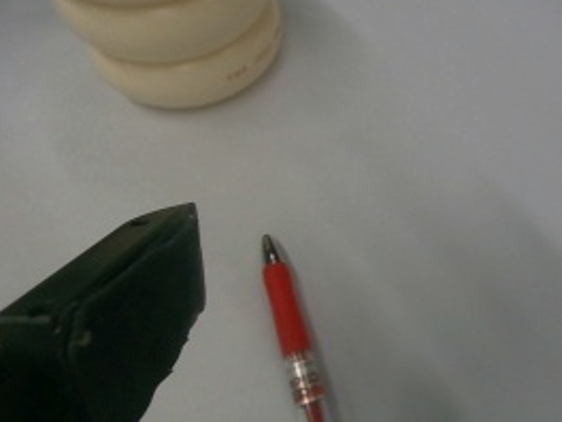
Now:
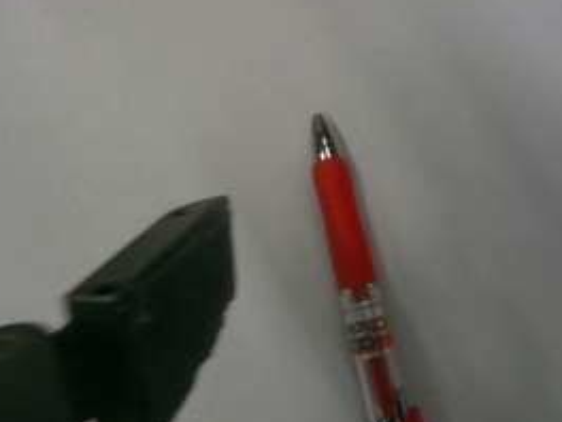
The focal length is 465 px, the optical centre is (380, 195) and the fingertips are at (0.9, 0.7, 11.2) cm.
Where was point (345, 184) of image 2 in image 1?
[287, 281]
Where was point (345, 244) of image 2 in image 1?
[288, 321]
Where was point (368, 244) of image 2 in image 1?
[306, 326]
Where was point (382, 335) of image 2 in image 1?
[316, 386]
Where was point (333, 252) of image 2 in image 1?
[278, 329]
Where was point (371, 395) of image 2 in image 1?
out of view
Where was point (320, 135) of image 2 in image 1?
[268, 252]
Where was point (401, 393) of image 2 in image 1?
out of view
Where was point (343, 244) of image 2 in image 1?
[286, 321]
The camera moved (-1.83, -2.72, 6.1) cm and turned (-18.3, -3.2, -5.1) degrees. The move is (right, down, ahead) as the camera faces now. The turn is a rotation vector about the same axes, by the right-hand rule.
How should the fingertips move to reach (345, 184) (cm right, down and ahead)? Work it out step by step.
Match in image 1: (287, 281)
Lens distortion: small
Corrected for the turn = (287, 281) rotated by (18.3, 3.2, 5.1) degrees = (314, 124)
Shift in y = 124 - 184 = -60 px
Pixels from centre = 124 - 195 = -71 px
Depth = (focal length * move down - pixels from centre * move ahead) / shift = (465 * (-2.72) - (-71) * 6.1) / (-60) = (-1264.8 - (-433.1)) / (-60) = -831.7 / (-60) = 13.9 cm
Right of the camera = (x - centre x) * depth / focal length = (345 - 380) * 13.9 / 465 = -1.0 cm
Down from the camera = (y - centre y) * depth / focal length = (184 - 195) * 13.9 / 465 = -0.3 cm
From the fingertips = (right, down, depth) - fingertips = (-1.0, -0.3, 13.9) - (0.9, 0.7, 11.2) = (-1.9, -1.0, 2.7) cm
If I closed now, would that point be between the fingertips? no
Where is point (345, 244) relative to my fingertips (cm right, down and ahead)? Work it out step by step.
Match in image 1: (288, 321)
Lens distortion: small
Corrected for the turn = (288, 321) rotated by (18.3, 3.2, 5.1) degrees = (313, 162)
Shift in y = 162 - 244 = -82 px
Pixels from centre = 162 - 195 = -33 px
Depth = (focal length * move down - pixels from centre * move ahead) / shift = (465 * (-2.72) - (-33) * 6.1) / (-82) = (-1264.8 - (-201.3)) / (-82) = -1063.5 / (-82) = 13.0 cm
Right of the camera = (x - centre x) * depth / focal length = (345 - 380) * 13.0 / 465 = -1.0 cm
Down from the camera = (y - centre y) * depth / focal length = (244 - 195) * 13.0 / 465 = 1.4 cm
From the fingertips = (right, down, depth) - fingertips = (-1.0, 1.4, 13.0) - (0.9, 0.7, 11.2) = (-1.9, 0.7, 1.8) cm
If I closed now, would that point be between the fingertips? maybe
